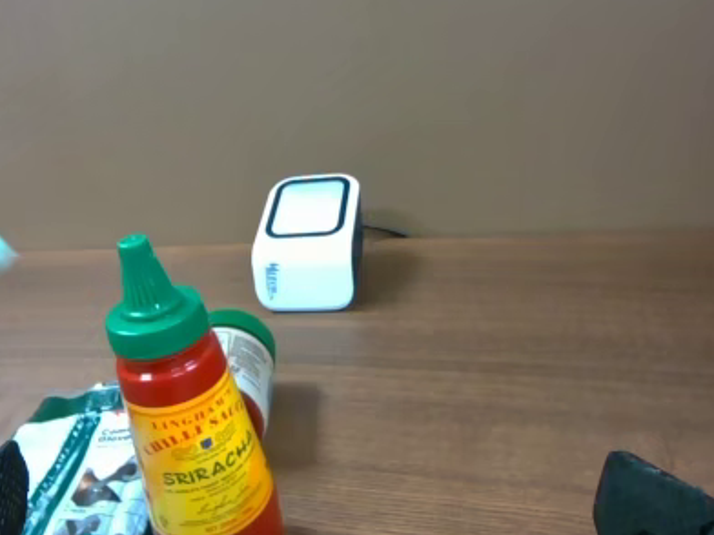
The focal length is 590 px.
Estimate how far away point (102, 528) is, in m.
0.312
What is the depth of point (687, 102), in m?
0.508
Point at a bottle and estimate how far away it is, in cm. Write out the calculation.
Location: (210, 490)
Edge pixels: (132, 426), (242, 401)
Apparent size = sqrt((242 - 132)^2 + (426 - 401)^2) = 113 px
Actual size ≈ 4.4 cm
Depth = focal length * actual size / apparent size = 590 * 4.4 / 113 = 23.0 cm
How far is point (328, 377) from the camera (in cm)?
43.1
